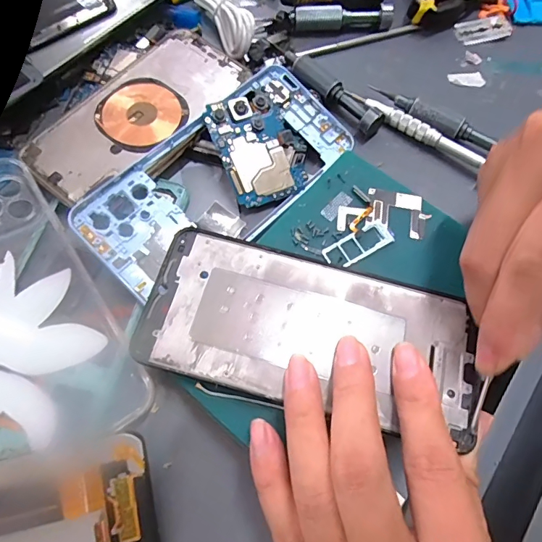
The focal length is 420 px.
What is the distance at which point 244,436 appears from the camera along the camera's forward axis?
0.619ft

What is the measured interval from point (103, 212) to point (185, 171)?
5.9 cm

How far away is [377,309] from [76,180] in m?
0.18

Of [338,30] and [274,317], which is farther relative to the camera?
[338,30]

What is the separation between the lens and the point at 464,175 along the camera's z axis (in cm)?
27.1

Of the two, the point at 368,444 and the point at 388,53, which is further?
the point at 388,53

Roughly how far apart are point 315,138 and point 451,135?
0.09 meters

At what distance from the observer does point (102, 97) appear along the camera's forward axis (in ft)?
0.85

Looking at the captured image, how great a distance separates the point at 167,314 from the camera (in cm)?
20.3

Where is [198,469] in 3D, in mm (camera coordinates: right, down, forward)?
(-34, 93, 196)

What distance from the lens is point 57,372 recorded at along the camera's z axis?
202 millimetres

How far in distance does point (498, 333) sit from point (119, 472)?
17.2 cm

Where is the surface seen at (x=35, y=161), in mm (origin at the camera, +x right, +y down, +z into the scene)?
(-135, -63, 240)

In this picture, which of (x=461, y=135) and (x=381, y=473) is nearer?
(x=381, y=473)

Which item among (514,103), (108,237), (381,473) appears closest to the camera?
(381,473)

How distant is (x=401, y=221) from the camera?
0.24 metres

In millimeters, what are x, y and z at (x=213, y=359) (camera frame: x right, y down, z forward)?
(-27, 41, 195)

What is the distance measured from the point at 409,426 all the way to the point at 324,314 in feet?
0.20

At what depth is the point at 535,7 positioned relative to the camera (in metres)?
0.34

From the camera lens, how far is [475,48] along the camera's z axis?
31.8 cm

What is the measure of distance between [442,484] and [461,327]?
0.08 meters

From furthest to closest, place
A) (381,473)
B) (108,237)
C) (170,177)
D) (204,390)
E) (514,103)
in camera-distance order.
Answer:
1. (514,103)
2. (170,177)
3. (108,237)
4. (204,390)
5. (381,473)

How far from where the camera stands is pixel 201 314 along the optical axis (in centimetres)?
20.4
